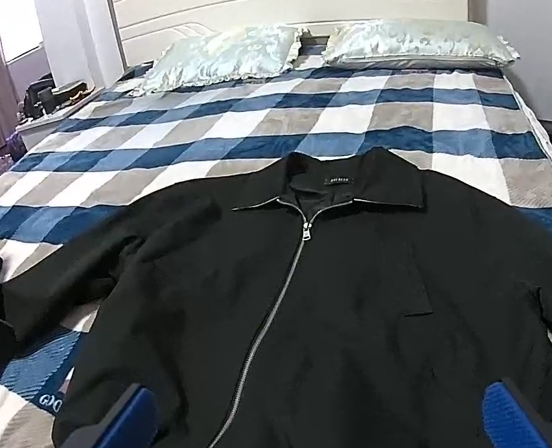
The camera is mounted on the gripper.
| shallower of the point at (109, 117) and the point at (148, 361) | the point at (148, 361) |
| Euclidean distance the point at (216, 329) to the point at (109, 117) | 125 centimeters |
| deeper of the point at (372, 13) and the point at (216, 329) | the point at (372, 13) |
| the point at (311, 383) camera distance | 33 centimeters |
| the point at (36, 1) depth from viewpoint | 179 centimeters |
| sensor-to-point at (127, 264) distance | 55 centimeters |
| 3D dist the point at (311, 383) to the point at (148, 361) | 18 centimeters |
